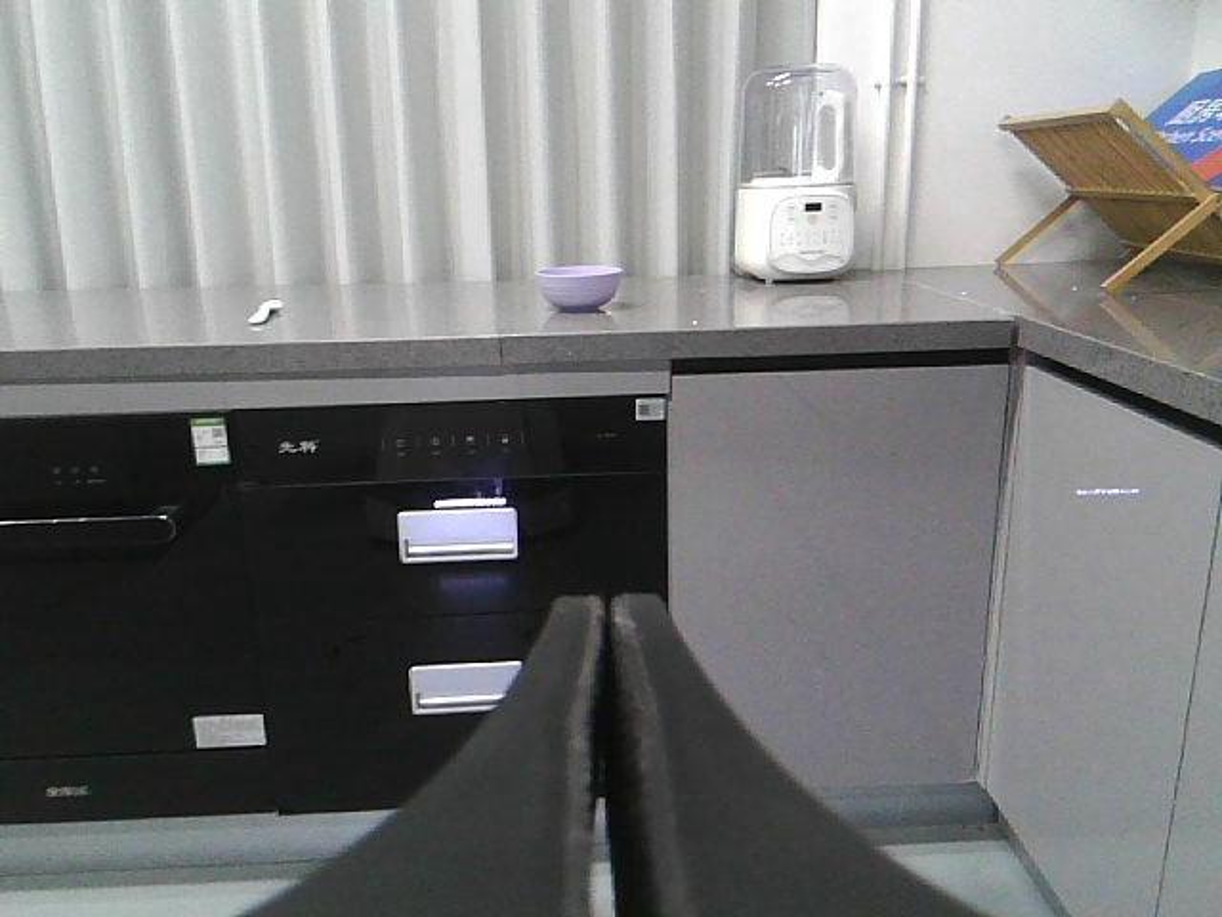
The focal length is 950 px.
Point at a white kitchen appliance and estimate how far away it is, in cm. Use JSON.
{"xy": [795, 209], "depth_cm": 161.2}
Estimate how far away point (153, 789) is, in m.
1.397
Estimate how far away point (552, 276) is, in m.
1.395
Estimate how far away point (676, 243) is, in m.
1.826
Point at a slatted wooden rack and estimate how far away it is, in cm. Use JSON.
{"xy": [1114, 163], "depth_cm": 149.9}
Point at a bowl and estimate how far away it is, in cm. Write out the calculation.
Position in the image: (575, 287)
Edge pixels: (539, 288), (617, 288)
Size in pixels = 617 - 539 = 78 px
Physical size ≈ 11.5 cm
Depth = focal length × physical size / size in pixels = 950 × 11.5 / 78 = 140.1 cm
